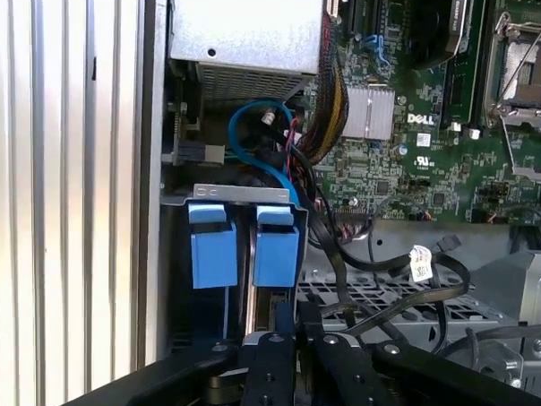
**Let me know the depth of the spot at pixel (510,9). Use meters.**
0.321m

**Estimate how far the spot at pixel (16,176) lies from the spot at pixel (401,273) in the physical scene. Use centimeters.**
34.8cm

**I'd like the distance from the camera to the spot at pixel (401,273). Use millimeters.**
330mm

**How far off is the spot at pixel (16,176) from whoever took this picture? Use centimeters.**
29.0cm

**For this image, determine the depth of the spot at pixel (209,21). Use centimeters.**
14.3cm

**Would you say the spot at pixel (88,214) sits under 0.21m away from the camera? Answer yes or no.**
No

